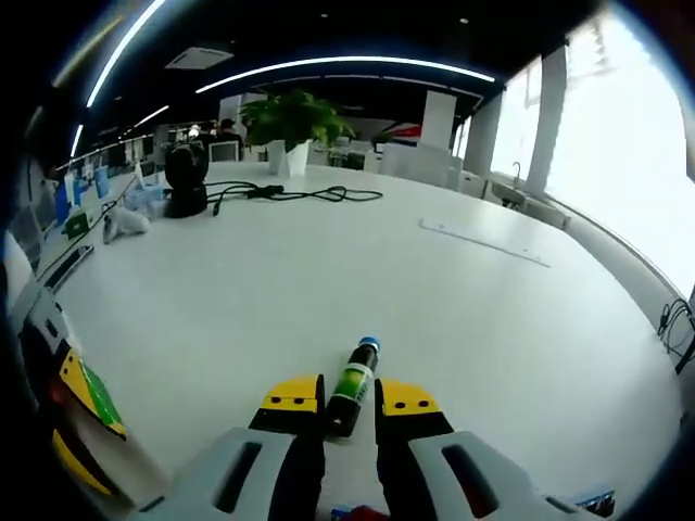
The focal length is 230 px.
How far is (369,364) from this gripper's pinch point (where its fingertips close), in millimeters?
7

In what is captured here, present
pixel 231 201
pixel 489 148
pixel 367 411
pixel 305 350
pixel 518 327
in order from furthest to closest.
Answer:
pixel 489 148 > pixel 231 201 > pixel 518 327 > pixel 305 350 > pixel 367 411

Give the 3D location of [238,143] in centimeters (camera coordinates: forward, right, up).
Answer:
(265.1, -172.4, 178.4)

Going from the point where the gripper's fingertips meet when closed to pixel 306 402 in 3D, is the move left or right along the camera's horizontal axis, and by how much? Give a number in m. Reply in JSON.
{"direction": "left", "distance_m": 0.031}

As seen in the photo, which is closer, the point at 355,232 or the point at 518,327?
the point at 518,327

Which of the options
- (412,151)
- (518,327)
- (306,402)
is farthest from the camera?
(412,151)

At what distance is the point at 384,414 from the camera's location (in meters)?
0.072

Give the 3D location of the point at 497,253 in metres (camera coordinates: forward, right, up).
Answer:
(0.355, 0.251, 0.024)

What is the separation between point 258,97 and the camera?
13.852ft

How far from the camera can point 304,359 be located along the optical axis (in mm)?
145

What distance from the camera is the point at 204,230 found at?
0.300 metres

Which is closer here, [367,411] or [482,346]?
[367,411]

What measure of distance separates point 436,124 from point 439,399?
5.877 meters

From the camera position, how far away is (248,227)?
323mm

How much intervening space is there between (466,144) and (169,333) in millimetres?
6552

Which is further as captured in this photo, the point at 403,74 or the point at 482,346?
the point at 403,74

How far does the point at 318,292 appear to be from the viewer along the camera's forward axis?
21.2 centimetres

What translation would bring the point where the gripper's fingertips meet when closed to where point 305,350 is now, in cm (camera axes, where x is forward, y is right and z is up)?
(2.5, -4.8, -0.4)

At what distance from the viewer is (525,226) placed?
606 mm

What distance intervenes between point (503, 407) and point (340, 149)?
4.054 metres

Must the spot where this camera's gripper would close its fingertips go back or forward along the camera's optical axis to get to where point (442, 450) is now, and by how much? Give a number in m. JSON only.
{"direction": "back", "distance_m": 0.079}

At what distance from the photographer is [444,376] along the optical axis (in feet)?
0.468

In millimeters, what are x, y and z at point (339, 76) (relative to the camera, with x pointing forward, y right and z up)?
(3842, -407, 4294)

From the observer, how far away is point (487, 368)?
0.148 m

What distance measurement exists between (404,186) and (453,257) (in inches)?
20.90

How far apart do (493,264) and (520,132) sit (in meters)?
3.194

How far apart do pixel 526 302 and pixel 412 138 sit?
592.2 centimetres
